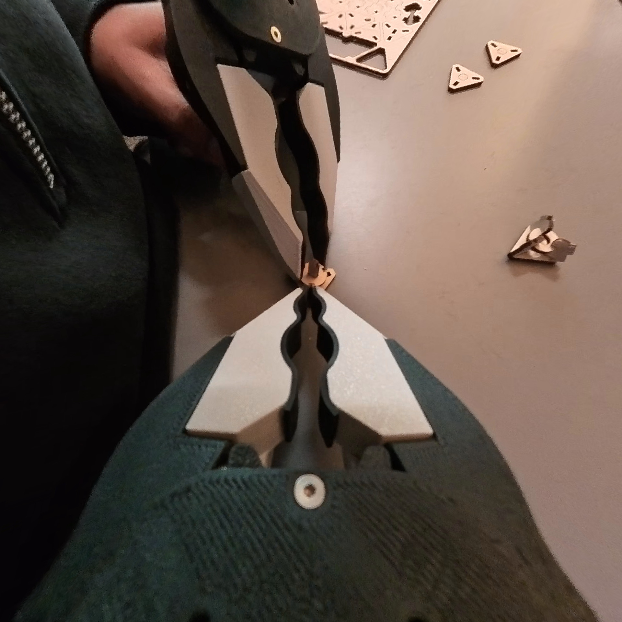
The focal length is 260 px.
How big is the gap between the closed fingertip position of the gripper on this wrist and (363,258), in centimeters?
5.0

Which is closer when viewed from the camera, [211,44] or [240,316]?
[211,44]

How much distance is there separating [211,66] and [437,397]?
5.91 inches

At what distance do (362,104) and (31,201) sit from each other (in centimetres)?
23.5

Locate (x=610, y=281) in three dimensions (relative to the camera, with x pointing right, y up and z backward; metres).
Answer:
(0.190, 0.019, -0.165)

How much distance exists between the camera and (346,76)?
23.2cm

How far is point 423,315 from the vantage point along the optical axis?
166 millimetres

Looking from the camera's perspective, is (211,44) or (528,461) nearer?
(211,44)

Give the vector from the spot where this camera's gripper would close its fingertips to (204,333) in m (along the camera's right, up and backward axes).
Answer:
(-0.069, -0.029, -0.016)

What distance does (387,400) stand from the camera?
7.2 centimetres

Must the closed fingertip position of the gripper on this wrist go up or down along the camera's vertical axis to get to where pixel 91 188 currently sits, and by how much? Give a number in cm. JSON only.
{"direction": "up", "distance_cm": 4.8}

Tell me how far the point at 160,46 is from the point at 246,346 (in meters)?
0.17

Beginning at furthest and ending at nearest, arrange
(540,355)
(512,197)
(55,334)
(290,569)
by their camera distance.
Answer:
(512,197)
(540,355)
(55,334)
(290,569)

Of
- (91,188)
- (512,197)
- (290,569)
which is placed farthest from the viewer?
(512,197)

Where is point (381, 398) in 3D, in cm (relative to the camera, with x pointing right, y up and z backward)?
(2.0, -2.4, -7.3)

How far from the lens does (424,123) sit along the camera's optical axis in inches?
8.34

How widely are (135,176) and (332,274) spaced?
0.439 feet

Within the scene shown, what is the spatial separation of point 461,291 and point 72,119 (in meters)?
0.23

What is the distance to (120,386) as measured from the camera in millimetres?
133

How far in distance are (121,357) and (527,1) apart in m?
0.46

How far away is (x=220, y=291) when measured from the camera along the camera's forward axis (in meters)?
0.18

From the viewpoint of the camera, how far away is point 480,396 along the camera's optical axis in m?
0.15

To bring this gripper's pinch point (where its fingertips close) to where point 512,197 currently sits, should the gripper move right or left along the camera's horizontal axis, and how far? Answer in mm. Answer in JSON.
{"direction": "right", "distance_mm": 145}

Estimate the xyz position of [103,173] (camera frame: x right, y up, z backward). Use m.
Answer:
(-0.111, 0.073, -0.139)

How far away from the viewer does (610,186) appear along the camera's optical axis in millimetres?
186

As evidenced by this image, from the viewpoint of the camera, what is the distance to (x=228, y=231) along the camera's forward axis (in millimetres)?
191

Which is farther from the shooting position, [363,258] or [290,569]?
[363,258]
